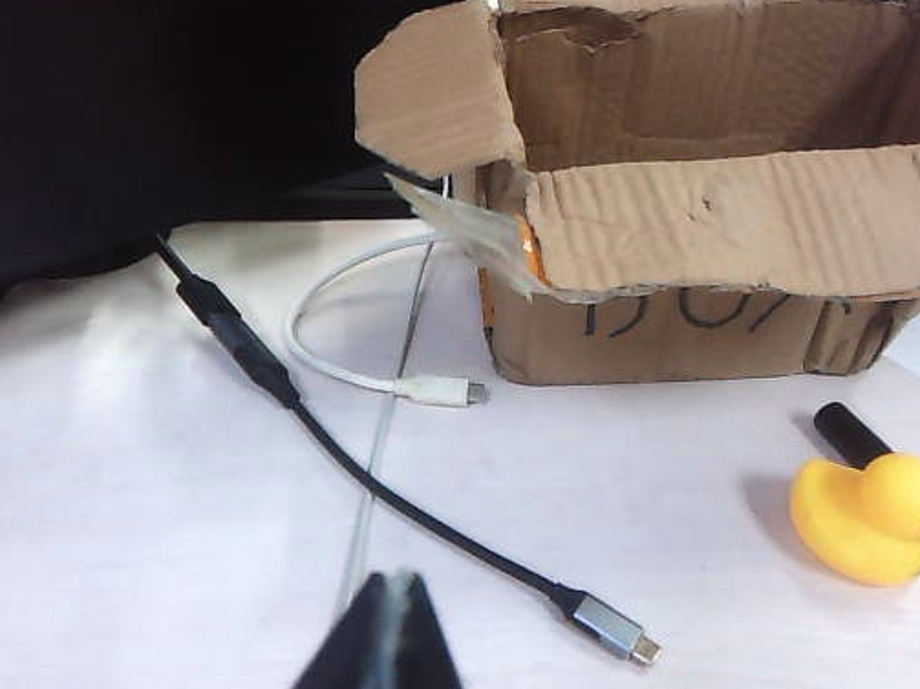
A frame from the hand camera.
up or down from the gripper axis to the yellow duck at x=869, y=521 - Down
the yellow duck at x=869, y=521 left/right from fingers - Right 13.8 centimeters
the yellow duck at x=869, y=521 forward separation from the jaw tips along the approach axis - 14.0 centimeters
